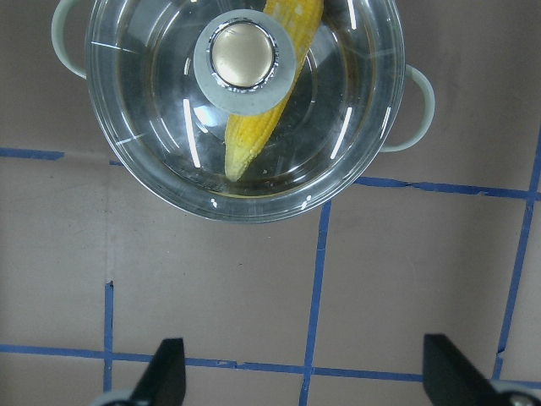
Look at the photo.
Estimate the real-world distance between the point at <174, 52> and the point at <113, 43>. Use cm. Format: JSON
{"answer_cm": 8.6}
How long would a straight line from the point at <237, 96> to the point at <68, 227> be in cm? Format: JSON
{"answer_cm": 30.2}
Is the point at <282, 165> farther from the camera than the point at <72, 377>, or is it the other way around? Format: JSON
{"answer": "point at <72, 377>"}
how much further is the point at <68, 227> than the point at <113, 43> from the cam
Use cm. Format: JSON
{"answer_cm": 14.9}
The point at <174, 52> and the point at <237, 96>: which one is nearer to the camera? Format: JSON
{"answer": "point at <237, 96>"}
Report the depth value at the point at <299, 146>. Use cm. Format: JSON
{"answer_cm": 40.4}
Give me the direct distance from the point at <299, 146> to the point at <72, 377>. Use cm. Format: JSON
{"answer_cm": 39.5}
